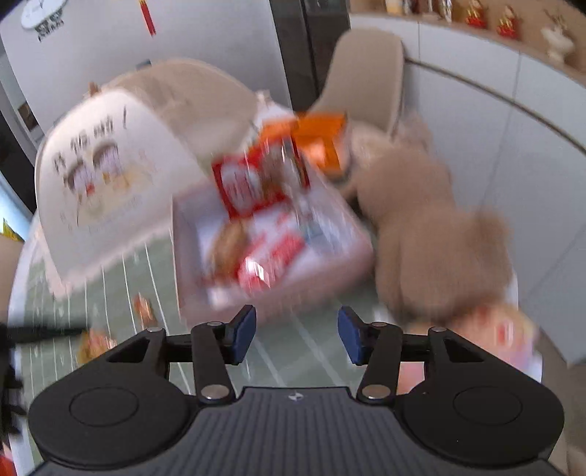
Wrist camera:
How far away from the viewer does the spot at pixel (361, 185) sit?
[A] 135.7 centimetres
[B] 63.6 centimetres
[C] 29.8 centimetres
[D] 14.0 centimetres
C
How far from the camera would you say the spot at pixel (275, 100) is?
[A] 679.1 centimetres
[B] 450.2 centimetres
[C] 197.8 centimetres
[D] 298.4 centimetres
C
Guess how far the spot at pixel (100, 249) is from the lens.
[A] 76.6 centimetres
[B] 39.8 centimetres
B
